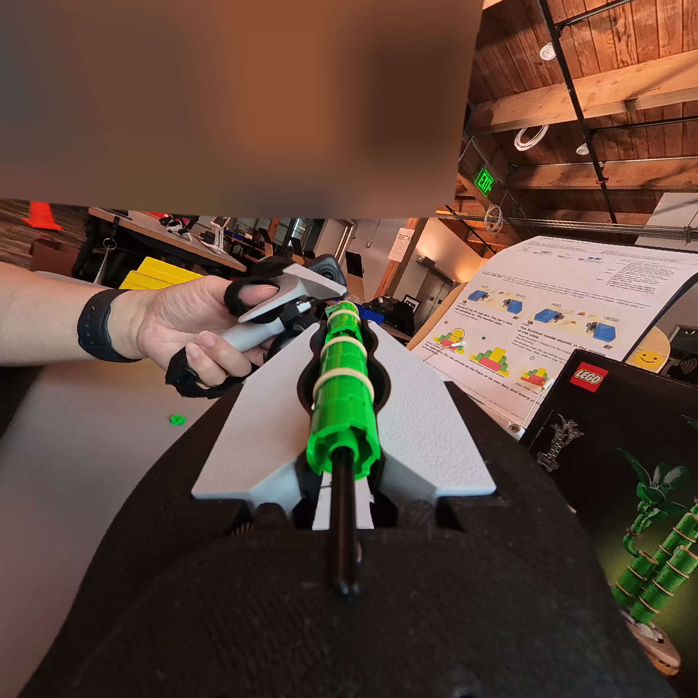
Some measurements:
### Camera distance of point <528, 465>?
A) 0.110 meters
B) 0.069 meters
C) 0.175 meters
B

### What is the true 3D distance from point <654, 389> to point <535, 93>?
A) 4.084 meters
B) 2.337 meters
A

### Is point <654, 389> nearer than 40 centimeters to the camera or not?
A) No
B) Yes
B

